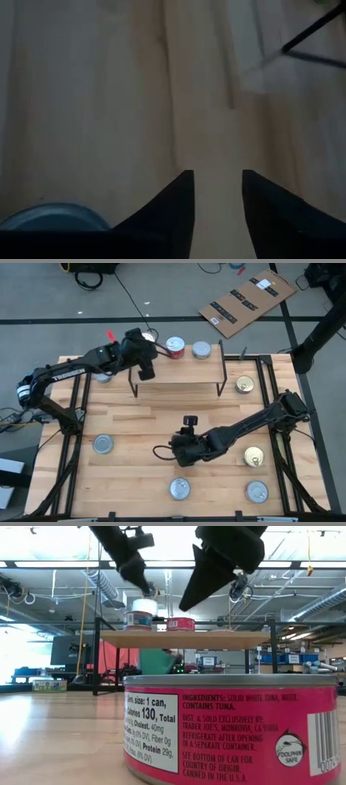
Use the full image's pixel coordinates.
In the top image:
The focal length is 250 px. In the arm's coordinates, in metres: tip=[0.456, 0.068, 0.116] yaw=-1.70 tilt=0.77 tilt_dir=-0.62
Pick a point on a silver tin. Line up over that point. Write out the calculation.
Silver tin: pixel (48, 216)
Spot straight below the gripper: (147, 196)
Error right in the picture ~ -0.071 m
Error up in the picture ~ -0.017 m
Picture right, in the arm's axes = (cos(yaw), sin(yaw)) = (cos(-1.70), sin(-1.70)) = (-0.129, -0.992)
Picture up, in the arm's axes = (-sin(yaw), cos(yaw)) = (0.992, -0.129)
Move = error right * picture right + error up * picture up = -0.071 * (-0.129, -0.992) + (-0.017) * (0.992, -0.129) = (-0.008, 0.073) m
Goal = tip + move = (0.456, 0.068) + (-0.008, 0.073) = (0.448, 0.141) m
Distance to move = sqrt((-0.008)**2 + 0.073**2) = 0.073 m
Lined up to begin with (within 0.02 m)? 0.073 >= 0.02, so no
